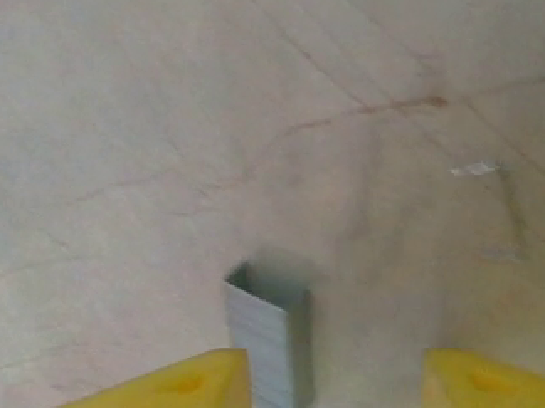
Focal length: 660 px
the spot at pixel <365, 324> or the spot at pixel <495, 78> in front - The spot at pixel <495, 78>.
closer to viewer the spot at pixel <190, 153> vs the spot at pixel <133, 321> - The spot at pixel <190, 153>.
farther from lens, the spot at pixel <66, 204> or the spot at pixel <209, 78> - The spot at pixel <66, 204>.
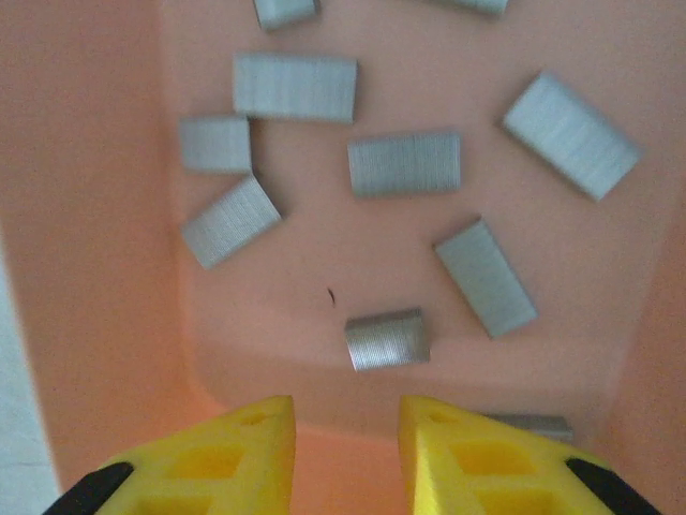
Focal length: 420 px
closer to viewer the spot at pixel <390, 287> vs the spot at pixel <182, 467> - The spot at pixel <182, 467>.
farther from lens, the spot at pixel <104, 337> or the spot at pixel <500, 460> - The spot at pixel <104, 337>.
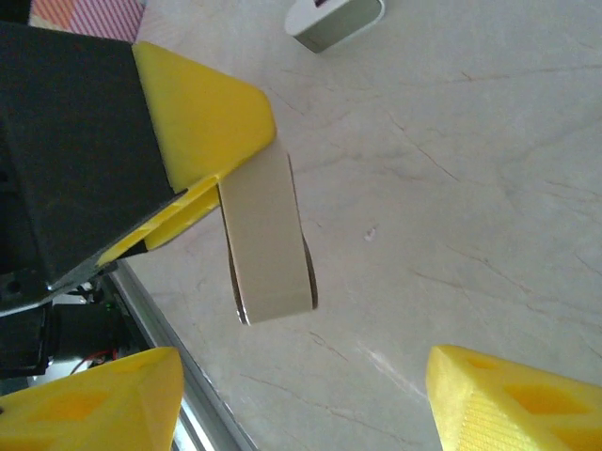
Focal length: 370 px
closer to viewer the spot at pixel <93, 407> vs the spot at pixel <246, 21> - The spot at pixel <93, 407>.
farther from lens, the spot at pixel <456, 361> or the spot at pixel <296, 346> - The spot at pixel <296, 346>.
